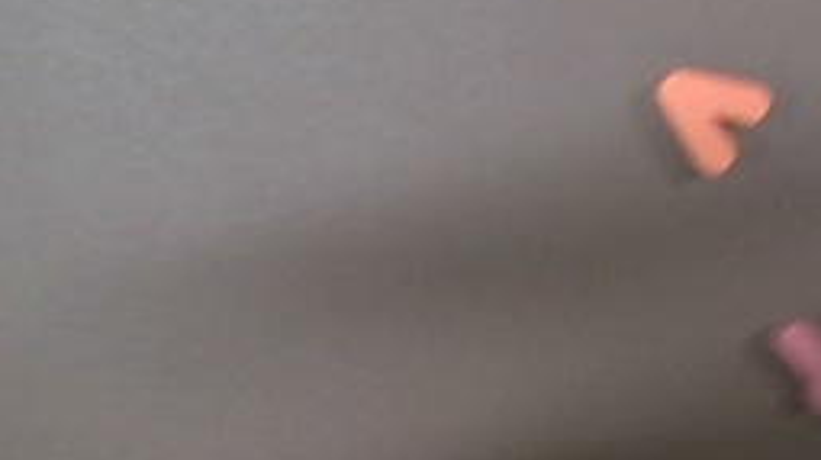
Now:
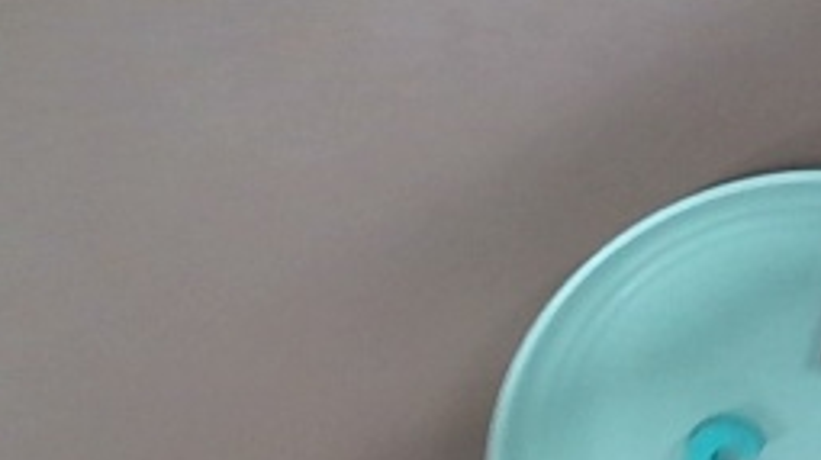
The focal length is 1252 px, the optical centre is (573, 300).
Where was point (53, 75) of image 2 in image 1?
out of view
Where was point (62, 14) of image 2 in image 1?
out of view
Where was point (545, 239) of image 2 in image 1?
out of view
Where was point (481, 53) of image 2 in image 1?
out of view
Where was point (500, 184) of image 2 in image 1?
out of view
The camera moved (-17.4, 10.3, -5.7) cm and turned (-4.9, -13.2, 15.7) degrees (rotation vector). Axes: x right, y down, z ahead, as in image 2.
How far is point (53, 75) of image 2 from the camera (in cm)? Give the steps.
Match in image 1: out of view, so can't triangulate
Depth ≈ 38.3 cm
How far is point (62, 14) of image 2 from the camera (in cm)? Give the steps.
Match in image 1: out of view, so can't triangulate
Depth ≈ 37.9 cm
